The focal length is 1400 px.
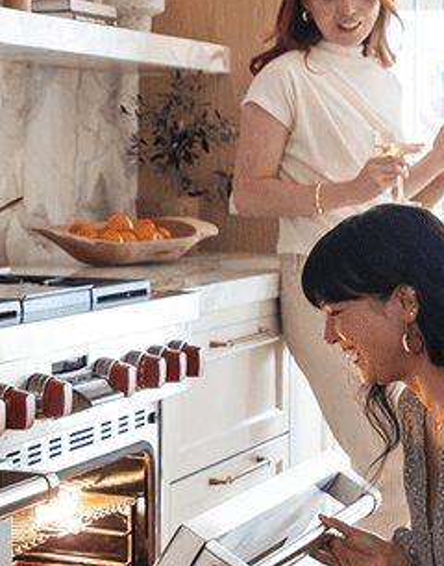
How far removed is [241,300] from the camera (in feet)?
9.87

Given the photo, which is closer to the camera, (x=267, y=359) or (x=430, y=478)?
(x=430, y=478)

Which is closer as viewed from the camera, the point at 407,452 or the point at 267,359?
the point at 407,452

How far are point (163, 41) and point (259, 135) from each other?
41cm

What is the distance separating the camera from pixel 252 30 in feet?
12.7

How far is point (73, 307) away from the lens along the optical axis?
7.52 ft

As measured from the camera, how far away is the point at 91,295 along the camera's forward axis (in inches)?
93.5

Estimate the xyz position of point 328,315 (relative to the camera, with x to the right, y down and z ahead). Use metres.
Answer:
(0.15, 0.04, 1.92)

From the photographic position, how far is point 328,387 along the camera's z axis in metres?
3.14

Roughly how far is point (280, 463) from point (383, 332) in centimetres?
143

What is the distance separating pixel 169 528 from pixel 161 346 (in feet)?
1.20

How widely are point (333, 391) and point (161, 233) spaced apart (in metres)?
0.57

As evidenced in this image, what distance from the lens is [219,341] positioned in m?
2.94

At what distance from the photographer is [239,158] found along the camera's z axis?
3.26 m

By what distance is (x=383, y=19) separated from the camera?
335 cm

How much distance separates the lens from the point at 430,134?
4173 millimetres

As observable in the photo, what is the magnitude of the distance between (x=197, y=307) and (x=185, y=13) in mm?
1464

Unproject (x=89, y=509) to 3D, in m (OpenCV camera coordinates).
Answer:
(-0.23, 0.39, 2.42)

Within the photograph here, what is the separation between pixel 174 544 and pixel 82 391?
64 centimetres

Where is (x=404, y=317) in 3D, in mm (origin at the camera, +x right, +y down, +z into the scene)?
(245, 46, 1884)

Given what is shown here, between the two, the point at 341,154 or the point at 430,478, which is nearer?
the point at 430,478
